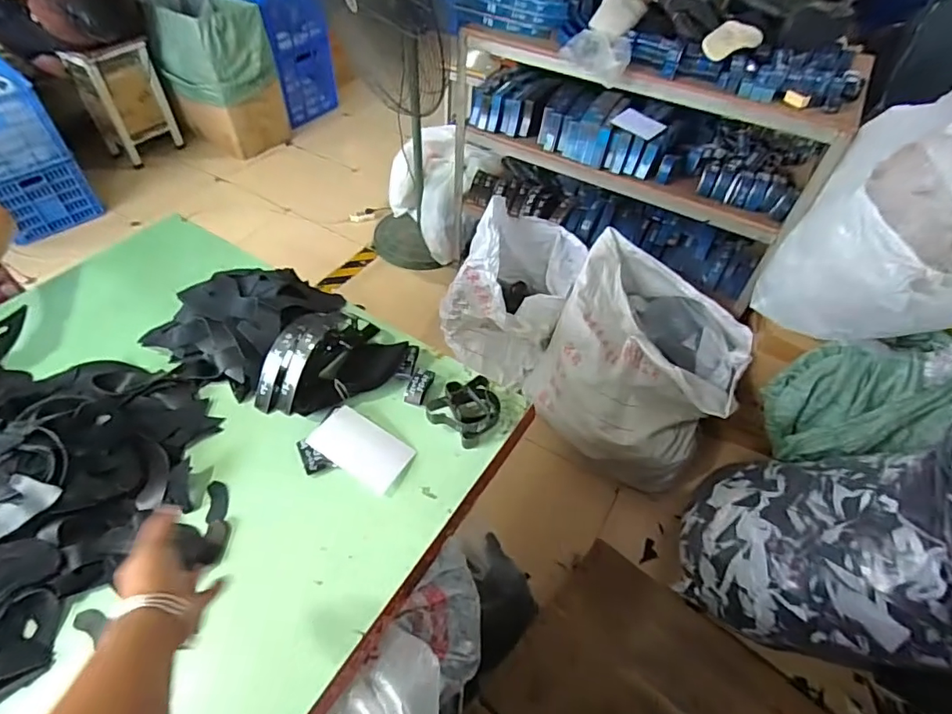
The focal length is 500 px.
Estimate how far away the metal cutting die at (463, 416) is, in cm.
88.8
